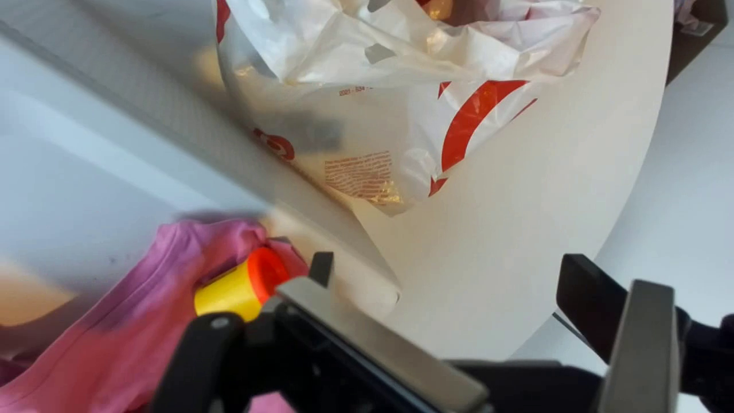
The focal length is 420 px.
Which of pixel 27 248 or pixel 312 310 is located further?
pixel 27 248

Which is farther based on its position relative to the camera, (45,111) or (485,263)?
(485,263)

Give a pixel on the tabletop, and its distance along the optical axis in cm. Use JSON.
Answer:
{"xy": [499, 247], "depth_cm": 66.5}

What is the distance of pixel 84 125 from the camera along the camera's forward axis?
23.4cm

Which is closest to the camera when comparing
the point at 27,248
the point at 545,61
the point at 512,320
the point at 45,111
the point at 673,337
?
the point at 673,337

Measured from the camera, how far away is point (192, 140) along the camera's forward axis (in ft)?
0.895

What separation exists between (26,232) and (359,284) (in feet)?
0.797

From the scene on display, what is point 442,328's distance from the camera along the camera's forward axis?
0.698 meters

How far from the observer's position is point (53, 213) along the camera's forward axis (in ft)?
0.839

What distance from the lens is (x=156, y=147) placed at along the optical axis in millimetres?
254

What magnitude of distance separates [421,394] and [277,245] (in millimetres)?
246

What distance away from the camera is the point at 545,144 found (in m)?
0.604

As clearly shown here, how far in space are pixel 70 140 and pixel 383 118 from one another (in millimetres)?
271

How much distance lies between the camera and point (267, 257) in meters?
0.294

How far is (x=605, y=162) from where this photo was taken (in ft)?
2.211

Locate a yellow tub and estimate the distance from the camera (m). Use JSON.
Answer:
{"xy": [232, 292], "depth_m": 0.277}

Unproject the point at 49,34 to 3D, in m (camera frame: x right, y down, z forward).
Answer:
(-0.185, -0.101, 0.243)

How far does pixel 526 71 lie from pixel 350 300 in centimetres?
27.7

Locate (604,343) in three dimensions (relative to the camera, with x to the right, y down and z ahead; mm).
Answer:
(75, 43, 134)
